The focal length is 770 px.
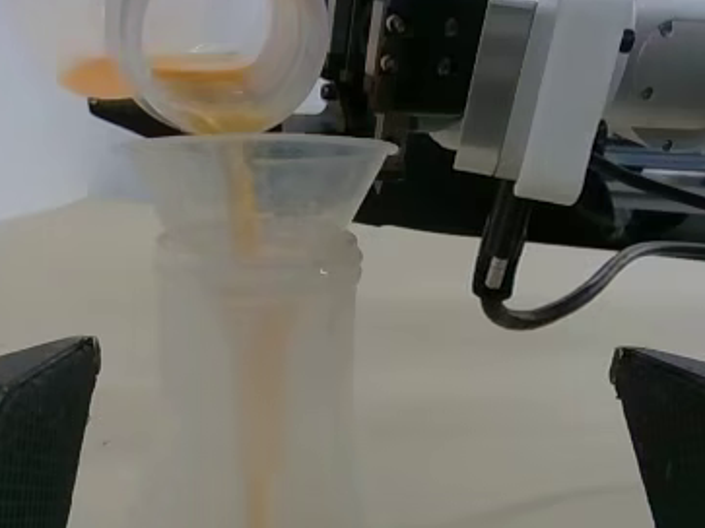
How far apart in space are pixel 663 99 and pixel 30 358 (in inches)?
7.73

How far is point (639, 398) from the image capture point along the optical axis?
0.097 meters

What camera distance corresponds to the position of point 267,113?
0.634ft

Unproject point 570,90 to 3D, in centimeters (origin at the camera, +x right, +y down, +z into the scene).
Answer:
(5.0, -4.0, 18.3)

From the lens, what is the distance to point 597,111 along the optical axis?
0.610 ft

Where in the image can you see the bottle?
[263, 515]

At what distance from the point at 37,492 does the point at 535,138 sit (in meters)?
0.144

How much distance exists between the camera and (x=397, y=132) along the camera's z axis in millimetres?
202

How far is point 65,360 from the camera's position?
88 millimetres

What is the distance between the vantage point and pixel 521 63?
0.184 metres

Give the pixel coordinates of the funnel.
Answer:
(249, 189)

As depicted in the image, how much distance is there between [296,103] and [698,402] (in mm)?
137

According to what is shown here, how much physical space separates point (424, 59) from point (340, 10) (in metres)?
0.026

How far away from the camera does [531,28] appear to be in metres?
0.177

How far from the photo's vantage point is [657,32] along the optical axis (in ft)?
0.663

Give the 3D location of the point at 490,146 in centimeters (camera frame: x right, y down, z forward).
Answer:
(3.3, -2.8, 19.2)
